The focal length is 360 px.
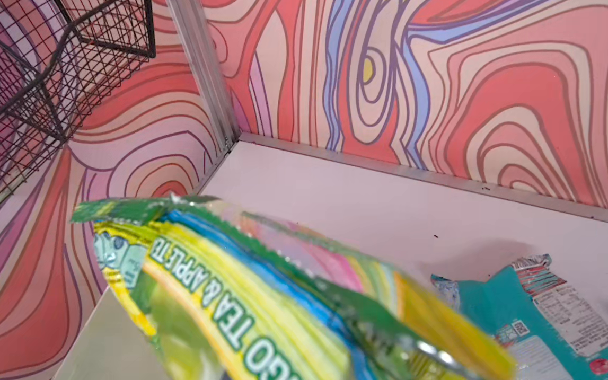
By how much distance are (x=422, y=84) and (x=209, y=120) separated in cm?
37.1

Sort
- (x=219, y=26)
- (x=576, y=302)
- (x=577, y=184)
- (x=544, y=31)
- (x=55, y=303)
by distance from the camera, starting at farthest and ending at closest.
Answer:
1. (x=219, y=26)
2. (x=577, y=184)
3. (x=55, y=303)
4. (x=544, y=31)
5. (x=576, y=302)

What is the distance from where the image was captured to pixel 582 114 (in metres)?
0.449

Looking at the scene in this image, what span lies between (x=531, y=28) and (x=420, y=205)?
8.60 inches

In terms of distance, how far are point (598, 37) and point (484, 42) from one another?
9.6 cm

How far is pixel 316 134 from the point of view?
632 mm

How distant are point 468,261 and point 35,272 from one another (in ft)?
1.793

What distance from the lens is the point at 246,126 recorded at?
27.32 inches

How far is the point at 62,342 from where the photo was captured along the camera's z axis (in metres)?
0.468

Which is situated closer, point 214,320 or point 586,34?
point 214,320

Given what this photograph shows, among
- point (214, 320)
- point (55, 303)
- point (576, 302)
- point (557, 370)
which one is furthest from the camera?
point (55, 303)

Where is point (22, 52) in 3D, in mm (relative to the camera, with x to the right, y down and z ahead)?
(-301, -137, 352)

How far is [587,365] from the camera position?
1.128 feet

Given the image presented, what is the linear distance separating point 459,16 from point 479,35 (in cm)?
3.0

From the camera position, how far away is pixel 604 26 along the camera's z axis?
392mm

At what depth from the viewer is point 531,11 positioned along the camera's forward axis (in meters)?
0.406

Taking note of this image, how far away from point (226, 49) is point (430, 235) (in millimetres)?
415

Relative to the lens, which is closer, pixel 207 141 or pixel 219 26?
pixel 219 26

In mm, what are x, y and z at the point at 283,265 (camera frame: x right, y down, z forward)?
(-5, 16, 78)

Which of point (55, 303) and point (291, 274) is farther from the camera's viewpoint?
point (55, 303)

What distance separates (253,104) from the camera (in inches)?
25.47

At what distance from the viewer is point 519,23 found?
416 mm

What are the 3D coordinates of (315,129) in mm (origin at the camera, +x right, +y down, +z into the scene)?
(13, -95, 624)
